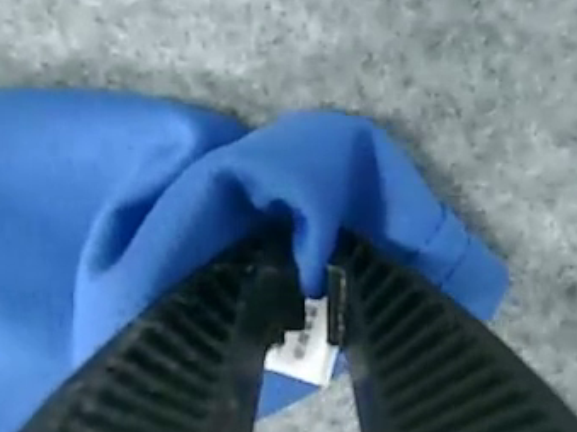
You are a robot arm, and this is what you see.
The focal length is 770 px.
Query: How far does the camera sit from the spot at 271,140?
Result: Roughly 11 cm.
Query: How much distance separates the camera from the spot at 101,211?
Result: Roughly 12 cm.
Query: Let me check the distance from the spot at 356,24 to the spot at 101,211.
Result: Roughly 5 cm.
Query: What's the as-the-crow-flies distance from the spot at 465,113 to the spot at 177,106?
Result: Roughly 4 cm.
